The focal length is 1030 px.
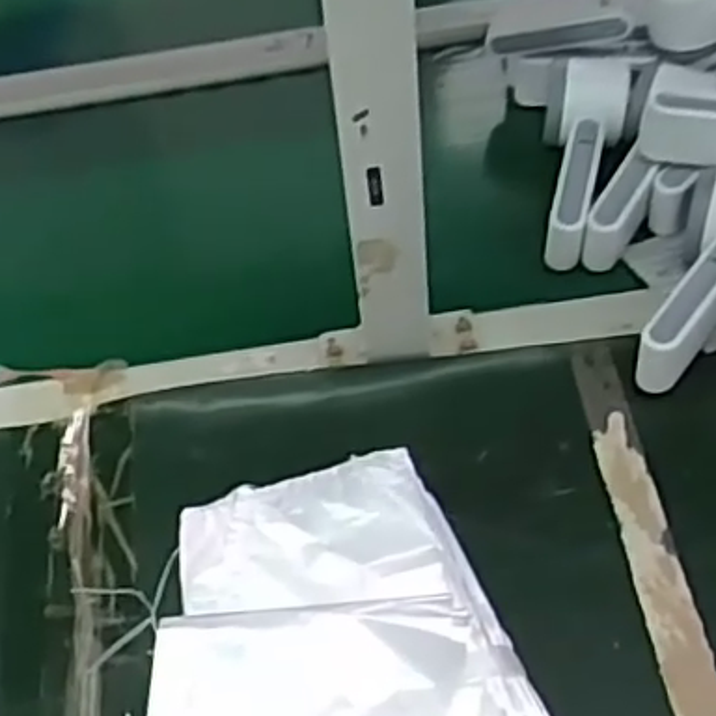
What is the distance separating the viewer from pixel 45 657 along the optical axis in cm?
53.9

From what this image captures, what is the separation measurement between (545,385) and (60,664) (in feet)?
1.054

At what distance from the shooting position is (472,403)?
2.019 ft

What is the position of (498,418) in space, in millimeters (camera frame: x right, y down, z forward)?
(82, 38, 607)

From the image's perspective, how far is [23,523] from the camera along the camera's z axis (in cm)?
59.8

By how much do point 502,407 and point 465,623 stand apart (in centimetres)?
17.3

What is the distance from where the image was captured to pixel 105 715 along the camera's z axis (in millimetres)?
510

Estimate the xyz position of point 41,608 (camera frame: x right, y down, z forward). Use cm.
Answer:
(-17.7, 14.1, 56.1)

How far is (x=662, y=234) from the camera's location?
701 millimetres

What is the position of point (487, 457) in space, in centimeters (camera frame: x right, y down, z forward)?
(7.4, 5.9, 59.6)

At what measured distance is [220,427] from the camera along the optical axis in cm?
62.5

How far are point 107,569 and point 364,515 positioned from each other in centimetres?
15.1

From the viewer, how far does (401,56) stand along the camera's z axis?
0.498 meters

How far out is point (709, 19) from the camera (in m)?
0.738

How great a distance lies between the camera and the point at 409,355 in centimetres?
64.2
